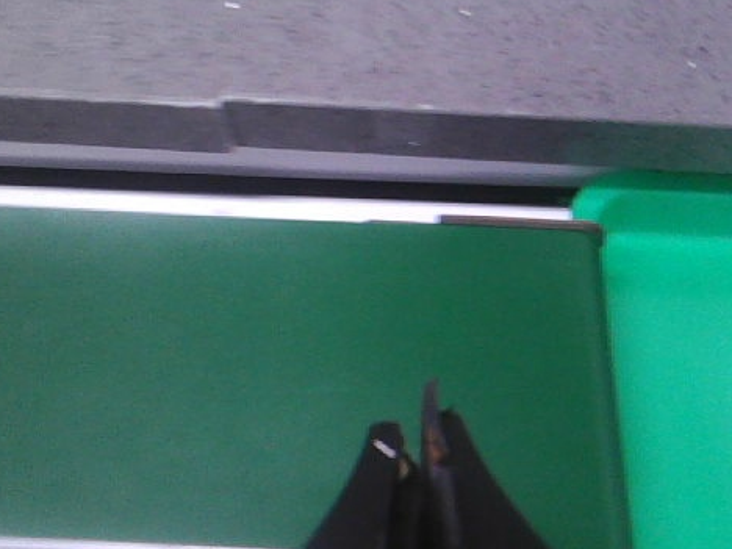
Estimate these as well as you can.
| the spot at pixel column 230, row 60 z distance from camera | 37 cm |
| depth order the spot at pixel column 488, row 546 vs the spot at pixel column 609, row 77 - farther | The spot at pixel column 609, row 77 |
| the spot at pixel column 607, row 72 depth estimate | 37 cm |
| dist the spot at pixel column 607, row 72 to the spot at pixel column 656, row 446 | 19 cm |
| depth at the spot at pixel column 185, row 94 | 37 cm |
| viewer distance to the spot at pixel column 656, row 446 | 38 cm |
